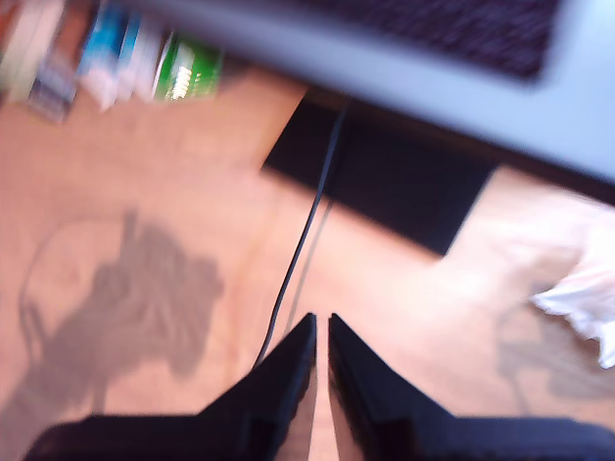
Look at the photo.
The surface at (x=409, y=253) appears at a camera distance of 344 millimetres.
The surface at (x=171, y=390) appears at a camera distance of 373 millimetres.
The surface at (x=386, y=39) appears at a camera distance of 204 millimetres.
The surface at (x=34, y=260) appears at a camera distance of 471 millimetres.
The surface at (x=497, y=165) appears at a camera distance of 341 millimetres.
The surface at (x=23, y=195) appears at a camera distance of 508 millimetres.
